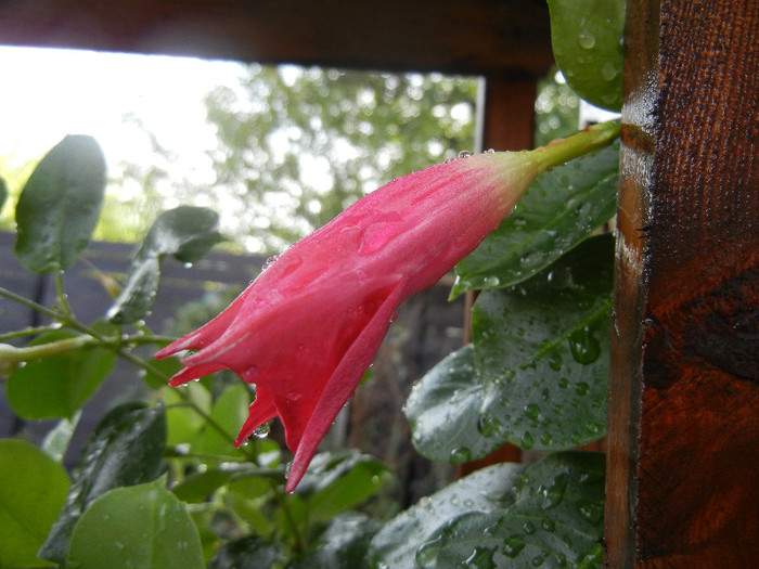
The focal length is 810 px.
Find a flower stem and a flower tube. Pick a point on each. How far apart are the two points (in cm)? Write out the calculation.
Flower stem: at (576, 144), depth ≈ 12.4 cm
Flower tube: at (358, 287), depth ≈ 10.1 cm
Difference across the image ≈ 3.9 cm
Depth difference = 12.4 − 10.1 = 2.3 cm
Total distance = √(difference across the image² + depth difference²) = √(3.9² + 2.3²) = 4.5 cm
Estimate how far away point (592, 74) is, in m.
0.125
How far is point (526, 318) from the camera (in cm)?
14.0
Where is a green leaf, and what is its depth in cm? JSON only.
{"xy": [525, 365], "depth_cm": 13.6}
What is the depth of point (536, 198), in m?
0.138
